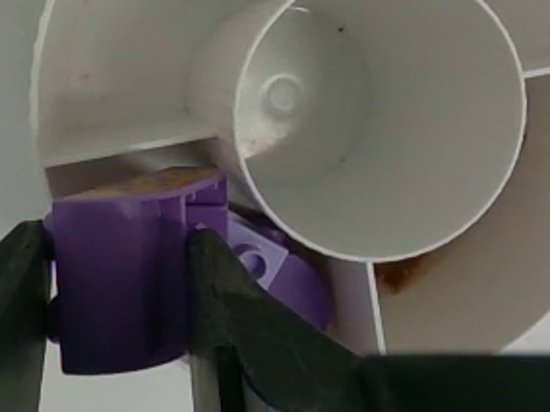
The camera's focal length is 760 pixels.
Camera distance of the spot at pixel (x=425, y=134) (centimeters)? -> ~21 cm.
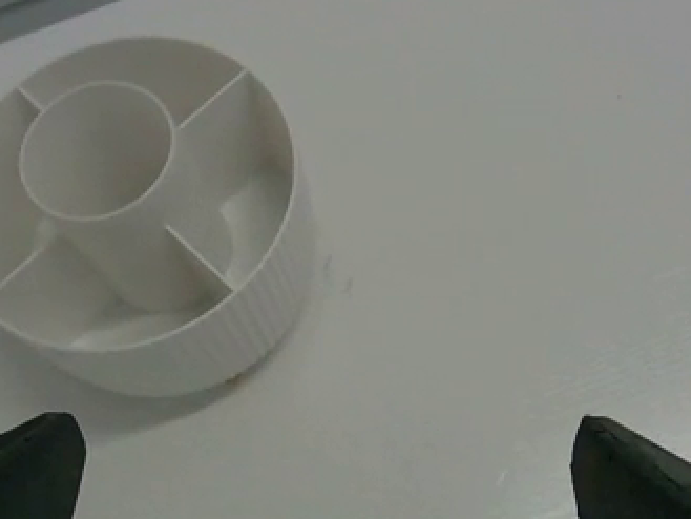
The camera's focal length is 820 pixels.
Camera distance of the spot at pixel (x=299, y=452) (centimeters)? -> ~38 cm.
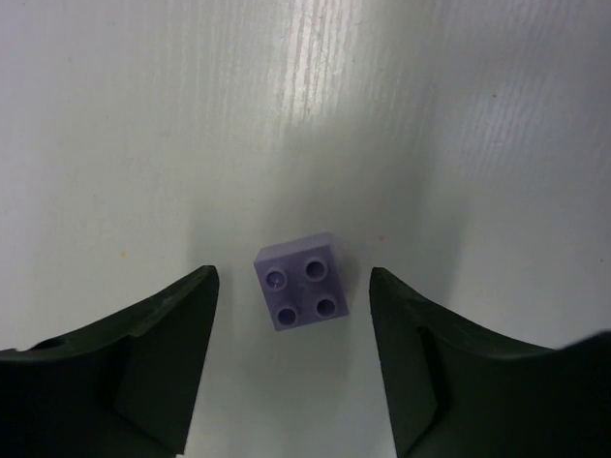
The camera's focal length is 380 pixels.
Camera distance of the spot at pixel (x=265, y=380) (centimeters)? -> ~17 cm.
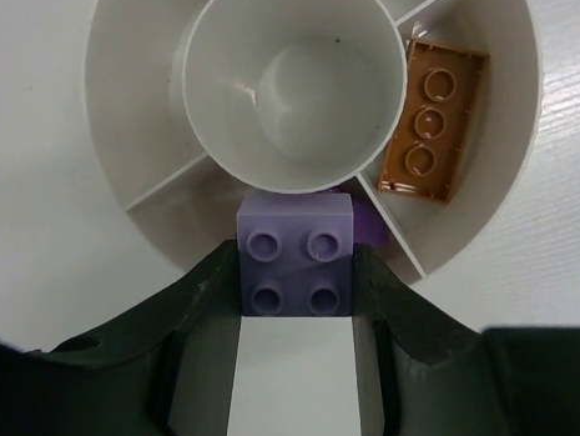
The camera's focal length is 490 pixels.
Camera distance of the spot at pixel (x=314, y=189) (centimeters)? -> ~13 cm.
